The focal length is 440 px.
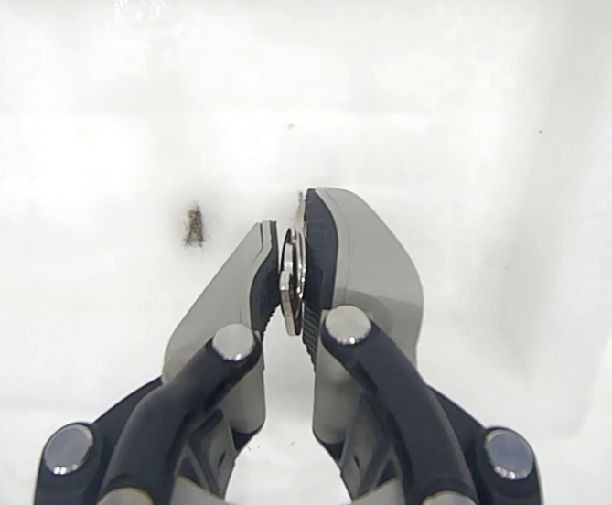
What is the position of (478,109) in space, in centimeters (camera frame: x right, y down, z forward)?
(5.9, -4.9, 14.8)

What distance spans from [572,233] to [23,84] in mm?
214

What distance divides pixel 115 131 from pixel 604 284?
208 millimetres

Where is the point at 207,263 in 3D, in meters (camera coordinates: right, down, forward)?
(-0.039, 0.004, 0.168)

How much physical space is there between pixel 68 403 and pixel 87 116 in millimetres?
141

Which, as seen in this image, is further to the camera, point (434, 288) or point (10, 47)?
point (434, 288)

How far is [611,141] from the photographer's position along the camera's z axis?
16.1 cm

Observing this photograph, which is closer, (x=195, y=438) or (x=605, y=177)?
(x=195, y=438)

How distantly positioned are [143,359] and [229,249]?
73 millimetres

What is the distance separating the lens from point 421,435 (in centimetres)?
6.5

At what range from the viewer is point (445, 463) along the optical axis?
63 mm

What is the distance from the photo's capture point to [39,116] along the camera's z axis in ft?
0.474

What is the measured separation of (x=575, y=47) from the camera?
0.475 feet

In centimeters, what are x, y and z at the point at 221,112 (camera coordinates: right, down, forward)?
(-3.0, -4.7, 14.5)

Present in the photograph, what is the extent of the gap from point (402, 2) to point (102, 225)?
0.432 feet

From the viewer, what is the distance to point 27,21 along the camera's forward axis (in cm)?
13.4

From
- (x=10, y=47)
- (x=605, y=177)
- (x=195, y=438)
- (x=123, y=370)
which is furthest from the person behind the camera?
(x=123, y=370)

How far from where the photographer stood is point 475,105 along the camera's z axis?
0.482 ft

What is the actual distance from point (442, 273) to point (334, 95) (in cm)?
8.3

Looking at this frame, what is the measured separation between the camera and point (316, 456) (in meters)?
0.225

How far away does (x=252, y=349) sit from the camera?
3.23 inches

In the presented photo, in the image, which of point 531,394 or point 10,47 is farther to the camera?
point 531,394

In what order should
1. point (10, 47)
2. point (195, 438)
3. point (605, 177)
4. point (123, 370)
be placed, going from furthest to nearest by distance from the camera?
point (123, 370) > point (605, 177) > point (10, 47) > point (195, 438)
